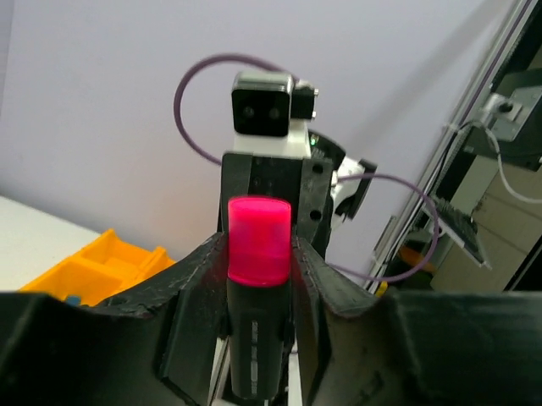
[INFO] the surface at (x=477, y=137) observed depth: 29.2 in.
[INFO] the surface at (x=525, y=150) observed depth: 25.4 in.
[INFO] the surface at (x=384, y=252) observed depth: 32.4 in.
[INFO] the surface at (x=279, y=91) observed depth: 8.8 in.
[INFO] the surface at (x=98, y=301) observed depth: 23.5 in.
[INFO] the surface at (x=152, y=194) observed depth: 32.8 in.
